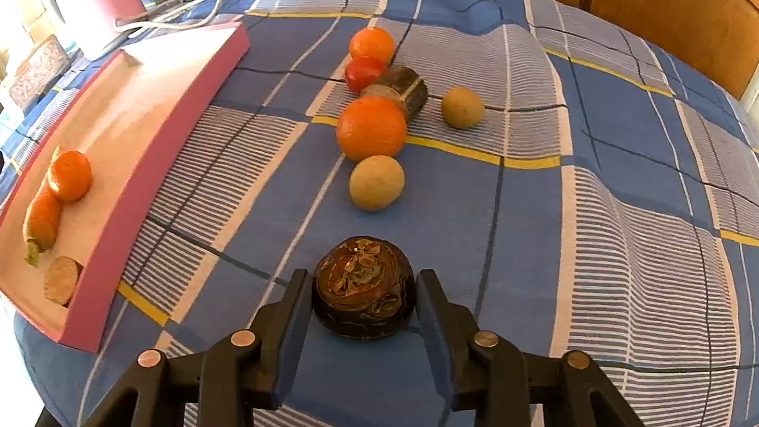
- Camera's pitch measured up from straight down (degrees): 33
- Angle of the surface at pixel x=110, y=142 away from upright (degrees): 89
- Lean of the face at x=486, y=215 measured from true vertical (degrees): 90
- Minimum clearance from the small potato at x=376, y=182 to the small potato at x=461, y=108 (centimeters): 5.7
